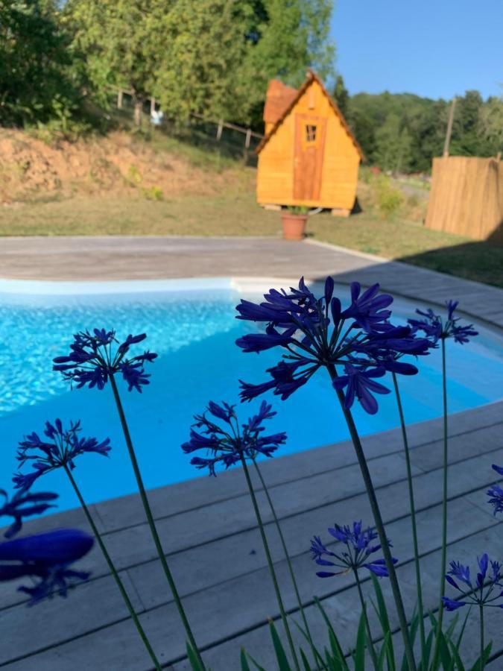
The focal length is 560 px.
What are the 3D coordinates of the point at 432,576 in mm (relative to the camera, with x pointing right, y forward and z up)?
(763, 2348, -1016)

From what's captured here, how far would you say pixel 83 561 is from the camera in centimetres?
239

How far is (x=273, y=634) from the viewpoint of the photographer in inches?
48.4

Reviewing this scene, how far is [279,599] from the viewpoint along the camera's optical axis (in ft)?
3.52

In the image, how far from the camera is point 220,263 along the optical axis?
32.5ft

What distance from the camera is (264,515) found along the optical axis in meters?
2.69

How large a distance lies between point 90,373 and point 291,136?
18.8 meters

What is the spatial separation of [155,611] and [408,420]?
13.9 ft

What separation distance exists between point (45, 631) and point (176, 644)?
473 mm

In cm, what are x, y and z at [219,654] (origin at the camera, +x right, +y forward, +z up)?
(-11, 192, -110)

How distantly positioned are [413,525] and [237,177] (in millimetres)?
22457

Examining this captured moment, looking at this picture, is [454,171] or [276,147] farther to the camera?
[276,147]

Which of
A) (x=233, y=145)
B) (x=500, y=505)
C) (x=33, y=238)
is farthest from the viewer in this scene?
(x=233, y=145)

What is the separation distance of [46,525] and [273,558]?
1.07 metres

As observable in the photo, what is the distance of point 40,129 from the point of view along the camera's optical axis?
17.5m

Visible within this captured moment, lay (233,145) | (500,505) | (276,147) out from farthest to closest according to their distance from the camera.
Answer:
1. (233,145)
2. (276,147)
3. (500,505)

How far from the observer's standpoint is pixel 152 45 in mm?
19906

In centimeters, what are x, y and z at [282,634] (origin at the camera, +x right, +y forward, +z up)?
(11, 198, -106)

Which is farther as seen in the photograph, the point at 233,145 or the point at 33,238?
the point at 233,145

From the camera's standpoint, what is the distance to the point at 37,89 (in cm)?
1761

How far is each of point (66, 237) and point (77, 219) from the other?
7.97 ft

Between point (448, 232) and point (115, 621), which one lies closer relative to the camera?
point (115, 621)

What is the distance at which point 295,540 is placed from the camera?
2.53 metres
